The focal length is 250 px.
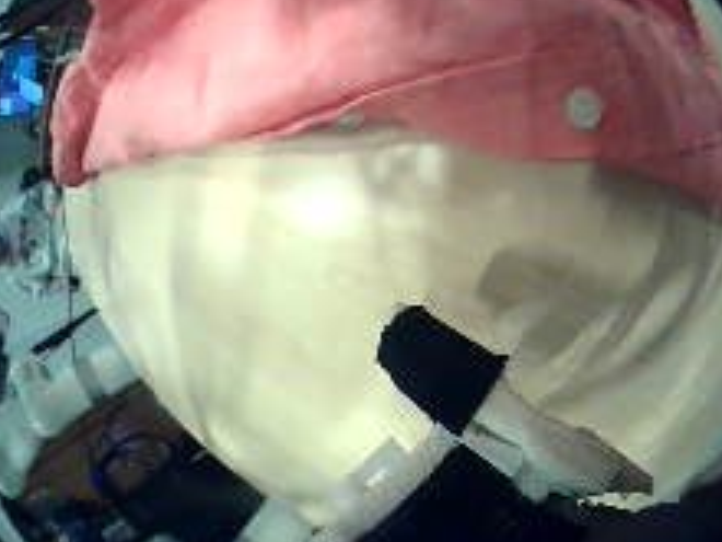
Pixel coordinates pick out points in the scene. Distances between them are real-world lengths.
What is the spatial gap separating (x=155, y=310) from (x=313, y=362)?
19.7cm

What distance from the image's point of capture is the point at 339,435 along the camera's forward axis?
0.15 meters

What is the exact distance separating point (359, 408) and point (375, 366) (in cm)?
3.8

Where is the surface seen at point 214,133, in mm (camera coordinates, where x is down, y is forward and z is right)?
(-56, 82, -60)

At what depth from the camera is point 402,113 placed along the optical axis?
68mm

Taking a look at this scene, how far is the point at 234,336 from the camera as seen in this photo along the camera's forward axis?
0.522ft

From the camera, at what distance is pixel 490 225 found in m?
0.08

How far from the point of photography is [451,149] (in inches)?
3.13

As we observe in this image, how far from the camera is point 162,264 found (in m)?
0.17

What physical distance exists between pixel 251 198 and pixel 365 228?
6.4cm

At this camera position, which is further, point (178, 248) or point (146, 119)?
point (178, 248)

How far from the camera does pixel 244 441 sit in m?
0.22

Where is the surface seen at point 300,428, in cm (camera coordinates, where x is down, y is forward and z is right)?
(12.1, 16.8, -4.6)

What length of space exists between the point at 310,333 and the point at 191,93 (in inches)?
5.13

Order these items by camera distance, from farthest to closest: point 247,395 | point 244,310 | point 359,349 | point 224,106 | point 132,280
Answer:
point 132,280
point 247,395
point 244,310
point 359,349
point 224,106

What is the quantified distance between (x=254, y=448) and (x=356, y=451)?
0.473 ft

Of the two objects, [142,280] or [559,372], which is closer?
[559,372]

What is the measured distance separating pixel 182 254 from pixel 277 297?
93mm

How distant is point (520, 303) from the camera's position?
87mm

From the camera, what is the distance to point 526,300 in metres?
0.09

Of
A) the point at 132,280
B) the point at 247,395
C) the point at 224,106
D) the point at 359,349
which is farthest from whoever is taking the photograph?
the point at 132,280

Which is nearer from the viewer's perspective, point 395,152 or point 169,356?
point 395,152

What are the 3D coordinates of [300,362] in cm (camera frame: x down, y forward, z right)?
(5.5, 14.1, -3.6)
